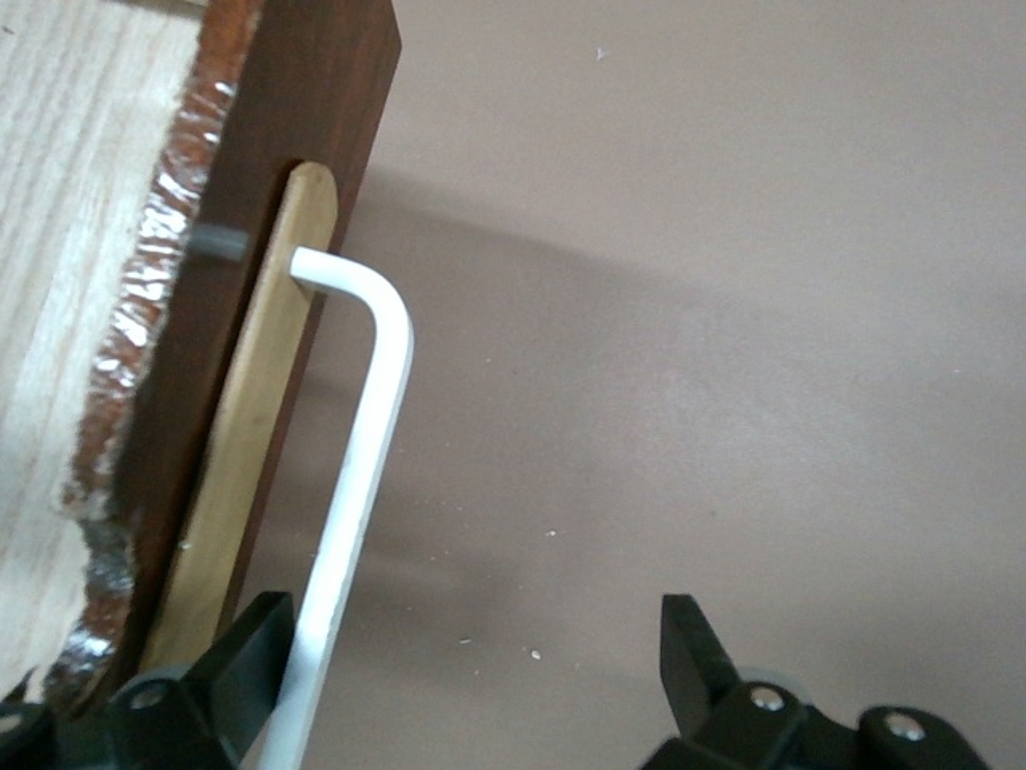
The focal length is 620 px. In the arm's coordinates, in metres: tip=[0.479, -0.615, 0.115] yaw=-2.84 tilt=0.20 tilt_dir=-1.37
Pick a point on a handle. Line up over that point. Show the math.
Handle: pixel (361, 466)
Spot straight below the gripper: (491, 556)
Offset right in the image ~ -0.025 m
Offset up in the image ~ 0.042 m
Image right, in the arm's axes = (cos(yaw), sin(yaw)) = (cos(-2.84), sin(-2.84)) = (-0.955, -0.297)
Image up, in the arm's axes = (-sin(yaw), cos(yaw)) = (0.297, -0.955)
Move = offset right * image right + offset up * image up = -0.025 * (-0.955, -0.297) + 0.042 * (0.297, -0.955) = (0.036, -0.033) m
Target = tip + move = (0.479, -0.615) + (0.036, -0.033) = (0.515, -0.648) m
Length of the move = sqrt(0.036**2 + (-0.033)**2) = 0.049 m
Lined up to begin with (within 0.02 m)? 0.049 >= 0.02, so no
